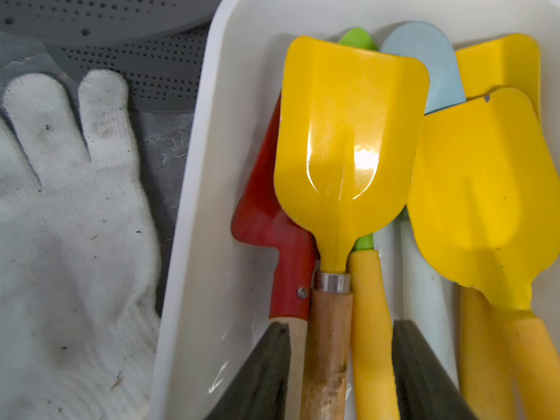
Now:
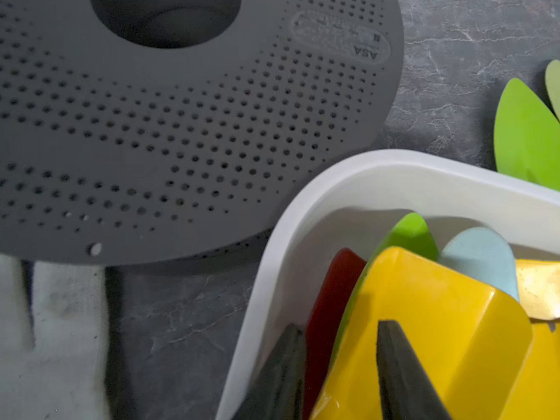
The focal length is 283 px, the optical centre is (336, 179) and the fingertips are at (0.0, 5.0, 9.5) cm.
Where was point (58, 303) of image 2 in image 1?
[99, 128]
